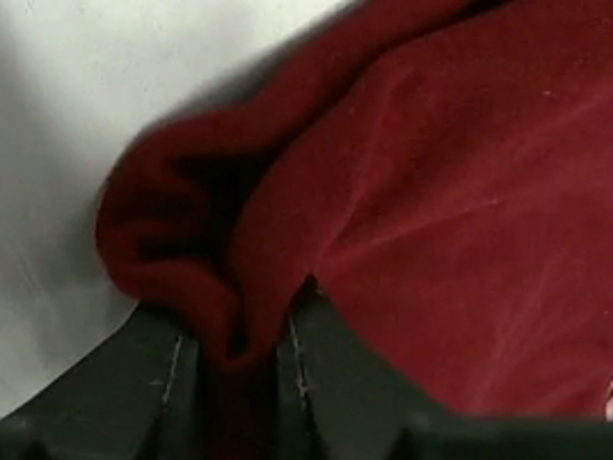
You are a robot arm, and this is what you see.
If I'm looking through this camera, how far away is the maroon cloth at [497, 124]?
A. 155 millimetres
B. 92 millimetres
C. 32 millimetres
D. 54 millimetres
A. 155 millimetres

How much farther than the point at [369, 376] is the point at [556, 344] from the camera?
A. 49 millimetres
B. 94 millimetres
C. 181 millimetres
C. 181 millimetres

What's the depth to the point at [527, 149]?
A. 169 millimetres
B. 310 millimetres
A. 169 millimetres

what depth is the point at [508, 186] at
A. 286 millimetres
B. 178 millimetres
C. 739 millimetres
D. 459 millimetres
B. 178 millimetres

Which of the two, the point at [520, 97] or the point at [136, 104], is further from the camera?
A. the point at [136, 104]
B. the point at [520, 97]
B. the point at [520, 97]

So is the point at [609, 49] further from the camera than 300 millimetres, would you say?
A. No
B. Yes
A. No

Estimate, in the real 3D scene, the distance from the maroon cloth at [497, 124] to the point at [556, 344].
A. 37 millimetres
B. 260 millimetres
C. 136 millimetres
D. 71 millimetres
C. 136 millimetres

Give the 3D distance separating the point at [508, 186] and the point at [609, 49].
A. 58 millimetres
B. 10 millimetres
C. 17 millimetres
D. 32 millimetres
D. 32 millimetres

